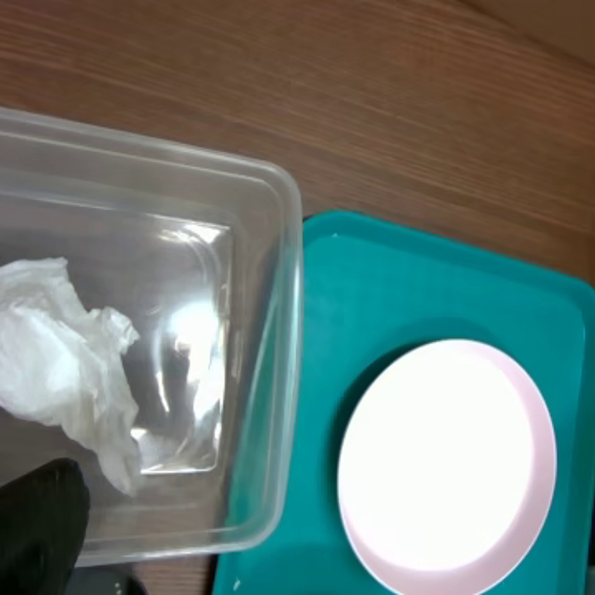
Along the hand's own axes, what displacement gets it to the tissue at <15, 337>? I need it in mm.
The gripper should go 159 millimetres left, 58 millimetres down and 152 millimetres forward.
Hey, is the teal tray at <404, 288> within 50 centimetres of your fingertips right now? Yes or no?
Yes.
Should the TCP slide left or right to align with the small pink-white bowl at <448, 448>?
My answer: right.
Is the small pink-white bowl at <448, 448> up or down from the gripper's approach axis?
Move down.
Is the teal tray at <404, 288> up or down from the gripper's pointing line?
Move down.
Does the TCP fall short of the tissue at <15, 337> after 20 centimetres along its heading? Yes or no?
No.
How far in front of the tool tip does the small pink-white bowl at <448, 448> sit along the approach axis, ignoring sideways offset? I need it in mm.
Approximately 246 millimetres.
